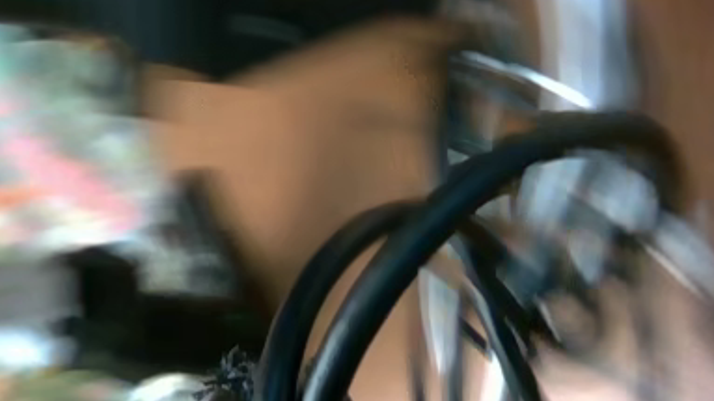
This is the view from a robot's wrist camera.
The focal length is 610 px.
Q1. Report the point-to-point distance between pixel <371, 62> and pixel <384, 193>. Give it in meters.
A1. 0.103

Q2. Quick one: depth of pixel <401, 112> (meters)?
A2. 0.419

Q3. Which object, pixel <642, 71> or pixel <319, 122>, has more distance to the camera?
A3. pixel <319, 122>

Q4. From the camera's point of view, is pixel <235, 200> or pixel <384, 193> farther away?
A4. pixel <235, 200>

